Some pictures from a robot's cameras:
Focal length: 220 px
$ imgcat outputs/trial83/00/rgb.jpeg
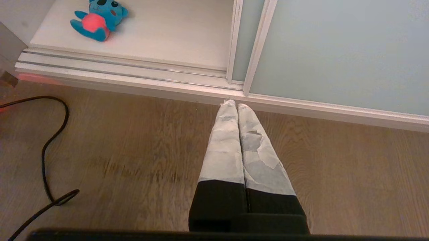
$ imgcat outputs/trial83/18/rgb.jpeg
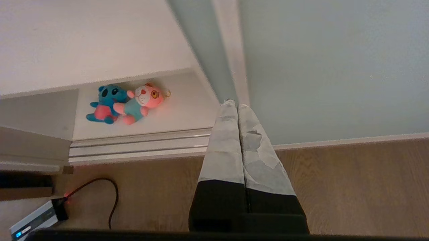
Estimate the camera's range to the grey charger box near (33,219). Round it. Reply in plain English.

I'd say 92 centimeters.

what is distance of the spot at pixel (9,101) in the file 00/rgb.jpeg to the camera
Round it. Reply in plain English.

Around 77 centimeters.

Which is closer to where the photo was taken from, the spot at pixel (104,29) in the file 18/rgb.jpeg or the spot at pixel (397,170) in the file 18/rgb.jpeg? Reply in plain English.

Should be the spot at pixel (104,29) in the file 18/rgb.jpeg.

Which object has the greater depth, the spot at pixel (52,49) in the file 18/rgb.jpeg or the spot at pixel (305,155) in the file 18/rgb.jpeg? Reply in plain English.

The spot at pixel (305,155) in the file 18/rgb.jpeg, I'd say.

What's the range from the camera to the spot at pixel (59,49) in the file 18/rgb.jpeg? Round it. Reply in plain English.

The camera is 49 centimeters from the spot at pixel (59,49) in the file 18/rgb.jpeg.

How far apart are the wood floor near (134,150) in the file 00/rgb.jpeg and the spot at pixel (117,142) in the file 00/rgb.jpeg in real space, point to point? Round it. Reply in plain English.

I'd say 7 centimeters.

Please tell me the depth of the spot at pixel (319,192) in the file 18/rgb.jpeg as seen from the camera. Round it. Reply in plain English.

The camera is 83 centimeters from the spot at pixel (319,192) in the file 18/rgb.jpeg.

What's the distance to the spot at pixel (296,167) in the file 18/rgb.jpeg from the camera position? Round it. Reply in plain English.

Its depth is about 87 centimeters.

